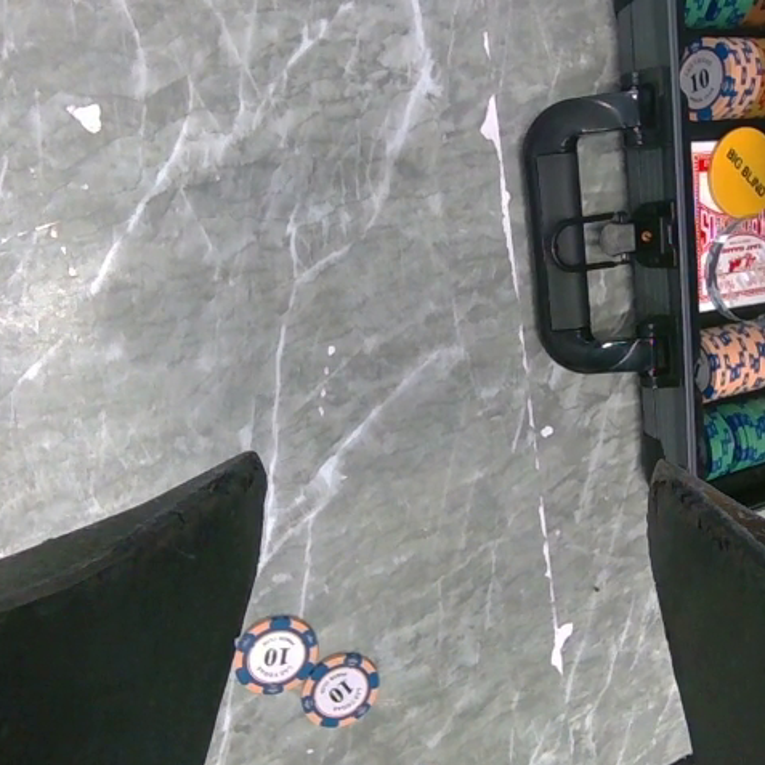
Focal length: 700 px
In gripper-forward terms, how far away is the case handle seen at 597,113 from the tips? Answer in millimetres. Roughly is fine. About 232 mm.
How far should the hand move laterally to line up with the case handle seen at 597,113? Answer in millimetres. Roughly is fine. My estimate is 58 mm to the right.
